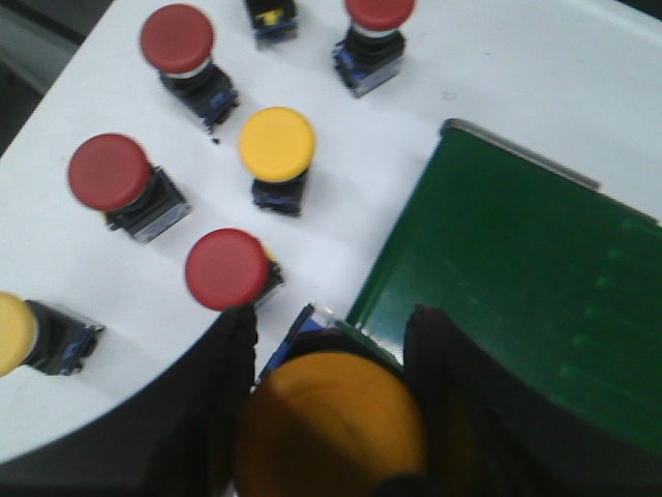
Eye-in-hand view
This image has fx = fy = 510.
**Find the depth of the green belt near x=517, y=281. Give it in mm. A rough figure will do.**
242

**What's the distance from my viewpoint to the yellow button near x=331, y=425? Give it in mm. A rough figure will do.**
97

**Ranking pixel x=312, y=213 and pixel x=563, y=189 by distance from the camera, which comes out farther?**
pixel x=312, y=213

